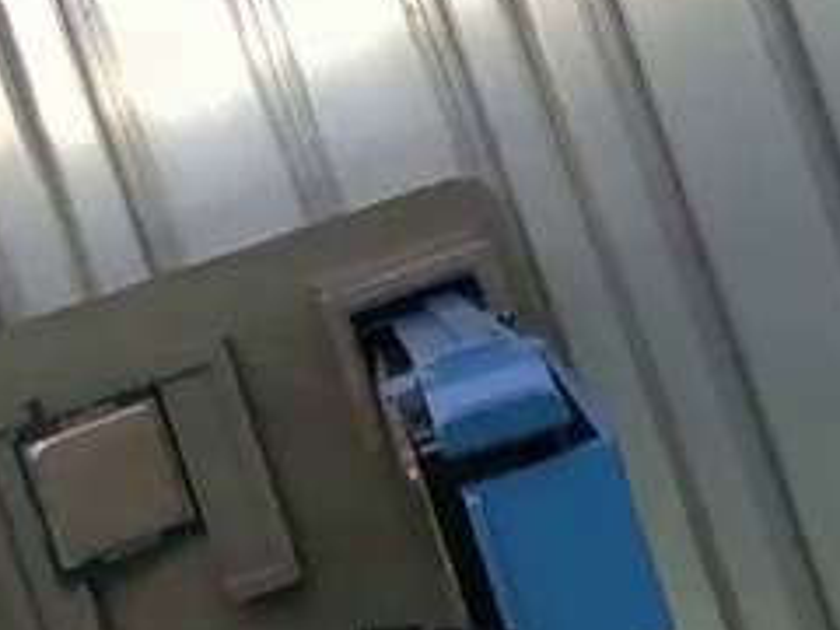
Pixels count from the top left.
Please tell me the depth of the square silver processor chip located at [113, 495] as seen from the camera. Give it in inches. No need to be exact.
It's roughly 12 inches from the lens.
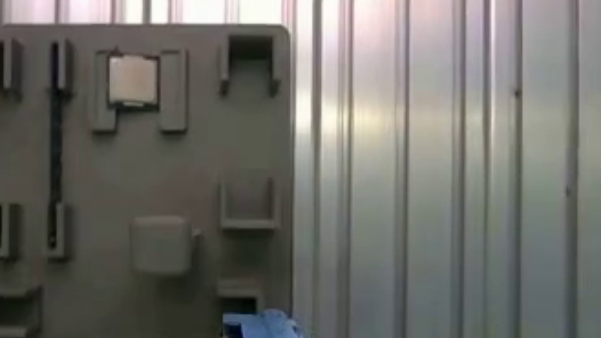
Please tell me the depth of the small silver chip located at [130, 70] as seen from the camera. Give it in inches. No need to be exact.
It's roughly 19 inches from the lens.
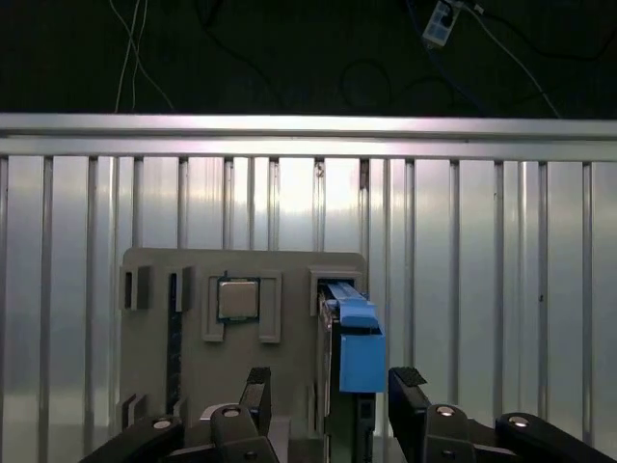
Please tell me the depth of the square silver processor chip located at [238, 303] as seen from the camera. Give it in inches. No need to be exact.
It's roughly 12 inches from the lens.
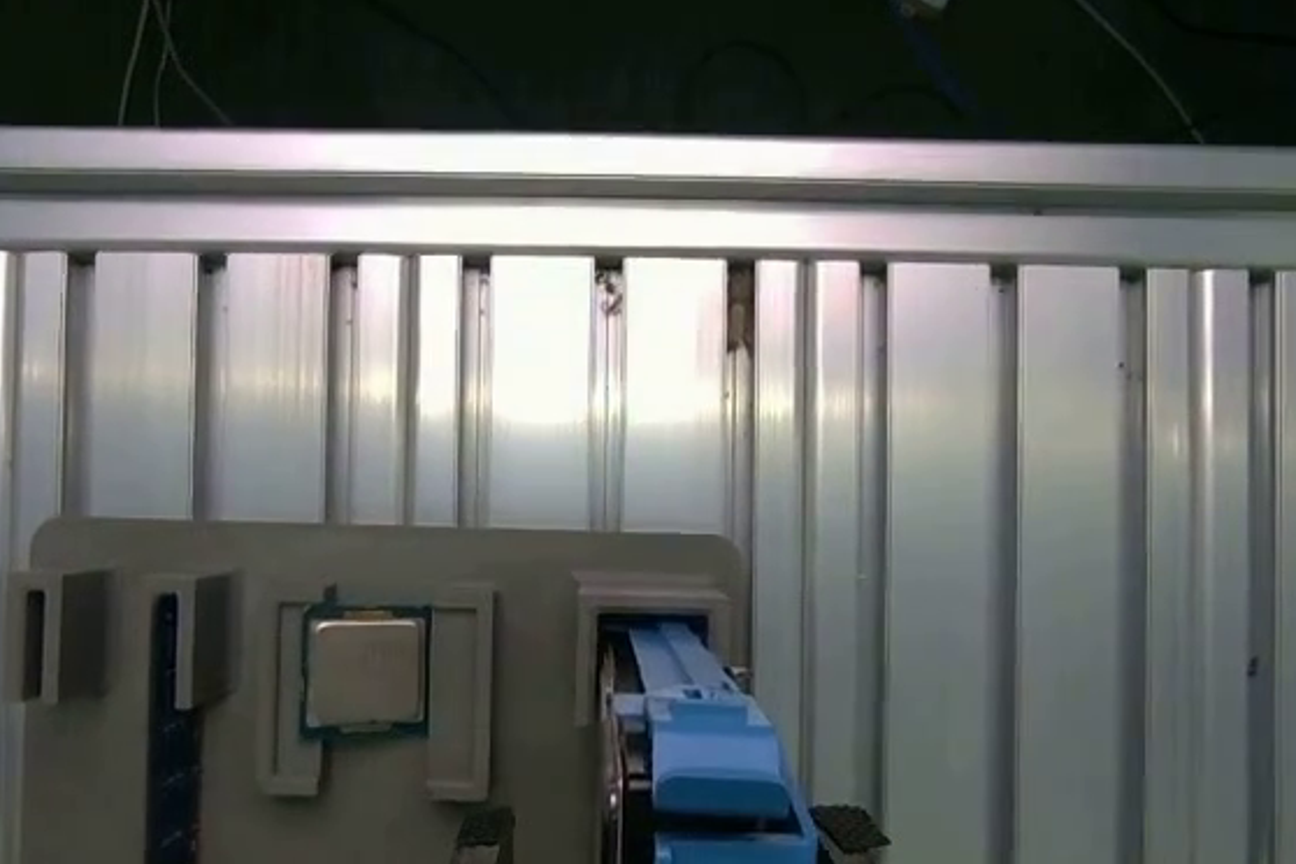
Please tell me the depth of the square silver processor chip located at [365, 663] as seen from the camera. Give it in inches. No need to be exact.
It's roughly 10 inches from the lens.
